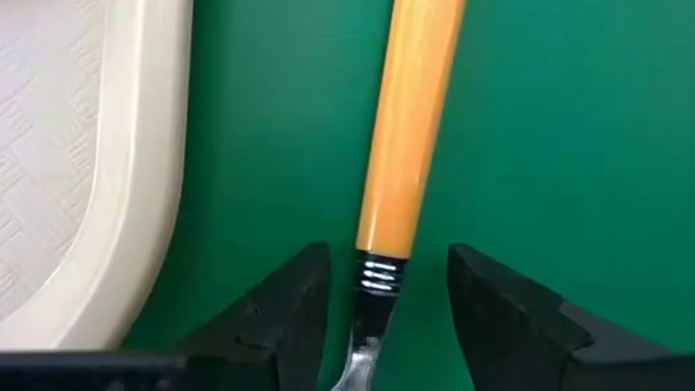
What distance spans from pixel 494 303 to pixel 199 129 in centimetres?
8.1

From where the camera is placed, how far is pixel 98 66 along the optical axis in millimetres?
107

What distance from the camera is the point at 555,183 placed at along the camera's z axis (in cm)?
12.4

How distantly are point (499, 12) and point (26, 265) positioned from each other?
0.138 metres

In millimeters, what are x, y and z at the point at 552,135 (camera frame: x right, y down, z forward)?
(58, -17, 124)

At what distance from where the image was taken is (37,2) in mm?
105

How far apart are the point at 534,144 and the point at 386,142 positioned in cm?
4.5

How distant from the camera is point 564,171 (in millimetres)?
124

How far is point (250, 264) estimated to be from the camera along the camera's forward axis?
114 mm

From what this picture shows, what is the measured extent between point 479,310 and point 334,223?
46mm

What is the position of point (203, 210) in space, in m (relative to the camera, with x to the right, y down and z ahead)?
(-0.037, 0.004, 0.112)

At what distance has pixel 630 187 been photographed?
0.127m

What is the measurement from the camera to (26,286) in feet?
0.338

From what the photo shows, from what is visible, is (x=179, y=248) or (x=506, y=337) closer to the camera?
(x=506, y=337)

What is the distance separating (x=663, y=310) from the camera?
129mm

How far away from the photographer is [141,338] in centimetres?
10.9

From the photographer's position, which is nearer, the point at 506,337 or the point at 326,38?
the point at 506,337

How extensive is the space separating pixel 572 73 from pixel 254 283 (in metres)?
0.106

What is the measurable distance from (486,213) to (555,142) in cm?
2.9

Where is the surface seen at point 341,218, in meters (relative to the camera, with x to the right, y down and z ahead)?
(-0.002, 0.006, 0.118)

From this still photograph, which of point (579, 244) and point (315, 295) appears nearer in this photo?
point (315, 295)
